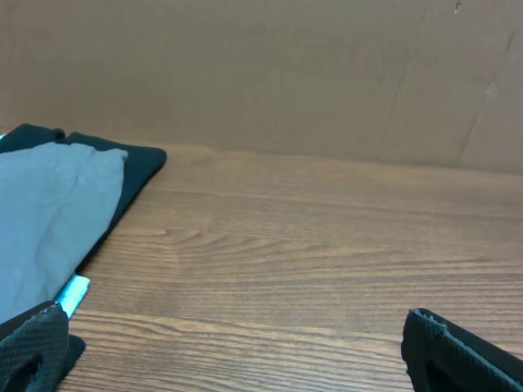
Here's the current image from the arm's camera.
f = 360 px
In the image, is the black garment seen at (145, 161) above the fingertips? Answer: Yes.
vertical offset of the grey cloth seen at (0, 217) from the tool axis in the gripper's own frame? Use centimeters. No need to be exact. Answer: Down: 8 cm.
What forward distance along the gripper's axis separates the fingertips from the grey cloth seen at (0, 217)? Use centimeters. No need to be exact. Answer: 20 cm.
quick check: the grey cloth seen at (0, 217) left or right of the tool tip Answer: Left.
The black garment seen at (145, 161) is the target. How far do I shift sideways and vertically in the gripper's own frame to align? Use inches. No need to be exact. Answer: Left: 5 in, down: 4 in.
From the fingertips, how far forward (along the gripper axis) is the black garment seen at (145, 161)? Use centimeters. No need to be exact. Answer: 40 cm.
